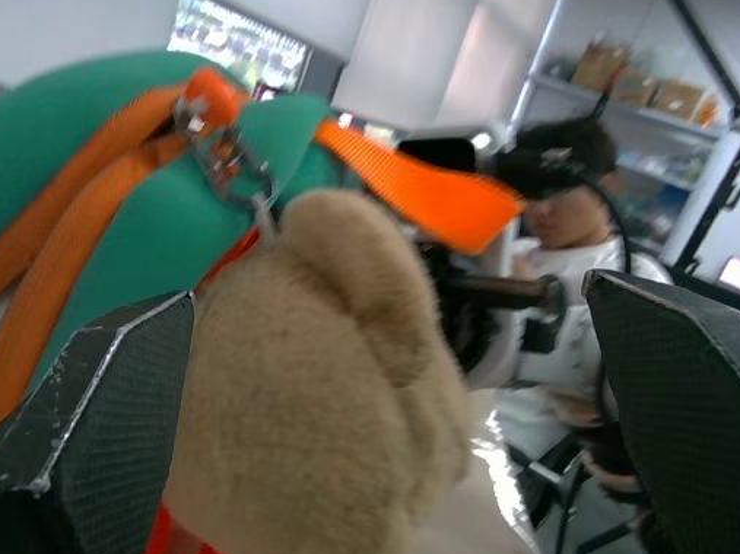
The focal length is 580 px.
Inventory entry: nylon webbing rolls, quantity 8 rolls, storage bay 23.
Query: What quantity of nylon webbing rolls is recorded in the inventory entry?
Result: The recorded quantity is 8 rolls.
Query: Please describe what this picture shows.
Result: The picture shows a fuzzy tan object and a green item with orange straps and a metal clasp between two dark gripper fingers, with a person in a white top wearing dark headgear in the background.
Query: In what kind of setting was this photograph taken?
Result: The photograph was taken indoors, in a room that resembles a workshop or laboratory.
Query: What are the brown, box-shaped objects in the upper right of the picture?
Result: They appear to be cardboard boxes.
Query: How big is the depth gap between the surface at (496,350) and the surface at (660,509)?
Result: 14.4 centimeters.
